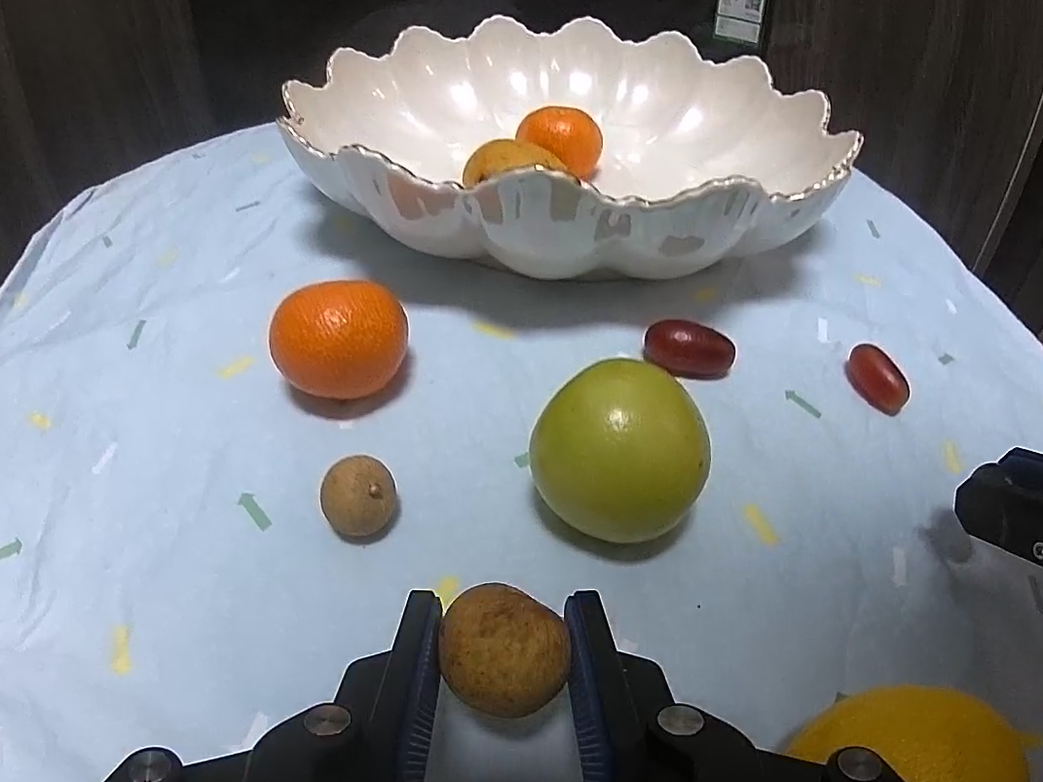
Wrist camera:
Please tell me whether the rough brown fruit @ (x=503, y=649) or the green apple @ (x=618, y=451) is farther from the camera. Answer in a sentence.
The green apple is further away.
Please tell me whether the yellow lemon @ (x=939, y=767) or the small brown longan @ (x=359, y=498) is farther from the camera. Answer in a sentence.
The small brown longan is further away.
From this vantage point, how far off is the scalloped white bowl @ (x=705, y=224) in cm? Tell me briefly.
Somewhere near 18.0 centimetres.
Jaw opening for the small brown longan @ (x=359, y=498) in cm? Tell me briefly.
Around 2.2 centimetres across.
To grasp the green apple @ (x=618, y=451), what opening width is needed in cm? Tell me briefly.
Probably around 4.5 centimetres.
